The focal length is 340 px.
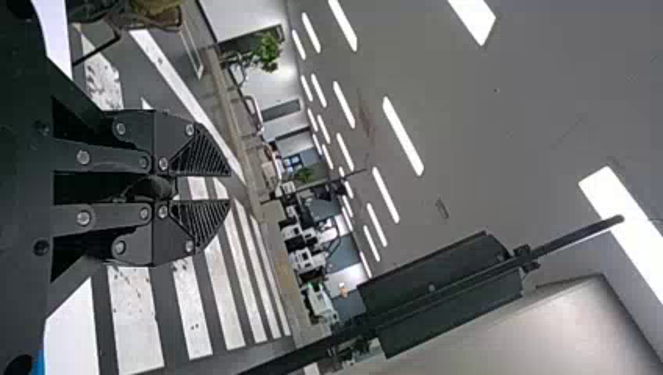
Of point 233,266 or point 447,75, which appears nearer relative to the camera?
point 447,75

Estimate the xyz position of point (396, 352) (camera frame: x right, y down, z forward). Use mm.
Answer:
(265, 743, 1507)

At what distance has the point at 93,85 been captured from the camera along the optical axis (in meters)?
2.30

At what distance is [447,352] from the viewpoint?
79.86 inches

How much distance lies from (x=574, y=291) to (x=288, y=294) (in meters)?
5.58

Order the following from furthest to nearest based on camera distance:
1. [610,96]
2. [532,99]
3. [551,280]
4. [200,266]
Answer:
[200,266]
[551,280]
[532,99]
[610,96]

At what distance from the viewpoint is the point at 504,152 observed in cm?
274.5

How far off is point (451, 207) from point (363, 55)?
277.2 centimetres

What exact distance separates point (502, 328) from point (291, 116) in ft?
27.00

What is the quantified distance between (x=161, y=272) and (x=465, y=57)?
2870 millimetres

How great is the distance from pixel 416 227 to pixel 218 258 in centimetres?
339.0

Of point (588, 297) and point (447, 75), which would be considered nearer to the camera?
point (588, 297)

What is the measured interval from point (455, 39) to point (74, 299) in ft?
10.22

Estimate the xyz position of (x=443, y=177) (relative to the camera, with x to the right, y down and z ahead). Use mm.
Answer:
(1271, -103, 4056)

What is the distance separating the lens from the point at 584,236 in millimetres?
1512

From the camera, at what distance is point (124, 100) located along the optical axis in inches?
106.93

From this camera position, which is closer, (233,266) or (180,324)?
(180,324)

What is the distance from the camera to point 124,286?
183.2 centimetres

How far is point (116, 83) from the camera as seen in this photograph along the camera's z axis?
2.66m

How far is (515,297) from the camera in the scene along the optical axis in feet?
5.19

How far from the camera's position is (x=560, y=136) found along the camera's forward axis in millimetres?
2133

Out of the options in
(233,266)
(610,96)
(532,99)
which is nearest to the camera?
(610,96)

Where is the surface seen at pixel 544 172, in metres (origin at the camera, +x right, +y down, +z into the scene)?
(1.464, -0.094, 2.375)
